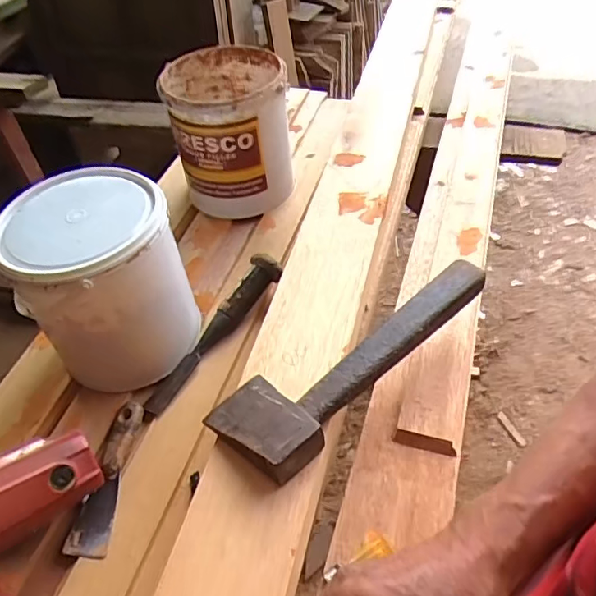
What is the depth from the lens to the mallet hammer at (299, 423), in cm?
57.1
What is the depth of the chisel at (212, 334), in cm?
67.0
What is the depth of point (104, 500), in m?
0.556
